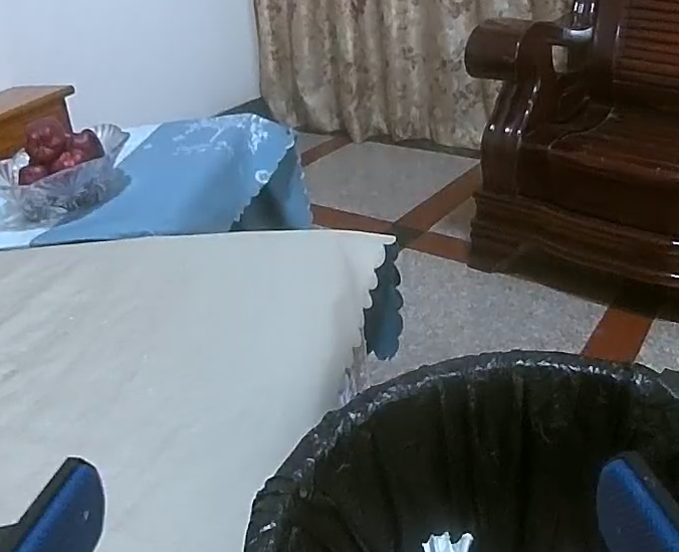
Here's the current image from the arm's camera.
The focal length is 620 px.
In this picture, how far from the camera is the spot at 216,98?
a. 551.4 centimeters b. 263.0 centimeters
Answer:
b.
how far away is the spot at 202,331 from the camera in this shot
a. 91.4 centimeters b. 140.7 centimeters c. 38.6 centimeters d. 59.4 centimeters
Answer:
d.
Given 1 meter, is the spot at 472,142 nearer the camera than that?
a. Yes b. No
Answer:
b.
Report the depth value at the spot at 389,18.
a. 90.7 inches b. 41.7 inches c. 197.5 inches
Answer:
a.
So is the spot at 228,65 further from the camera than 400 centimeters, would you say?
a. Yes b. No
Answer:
b.
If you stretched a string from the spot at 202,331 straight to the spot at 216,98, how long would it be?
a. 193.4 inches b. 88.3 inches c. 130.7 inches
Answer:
b.
